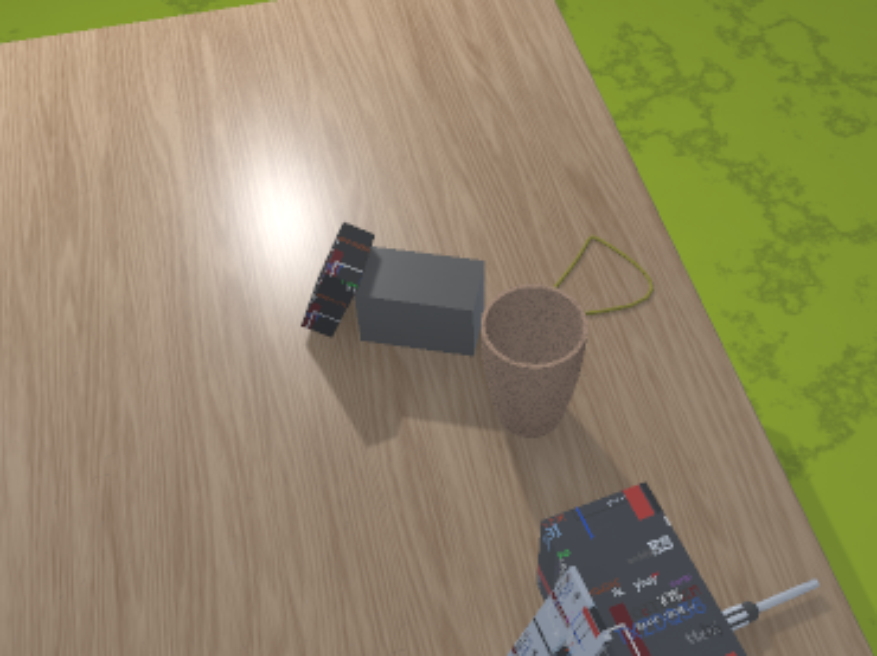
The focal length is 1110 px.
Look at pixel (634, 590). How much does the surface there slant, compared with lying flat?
About 0 deg.
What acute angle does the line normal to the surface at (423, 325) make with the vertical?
About 90 deg.
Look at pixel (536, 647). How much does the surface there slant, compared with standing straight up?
About 22 deg.
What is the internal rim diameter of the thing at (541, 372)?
About 6.7 cm.
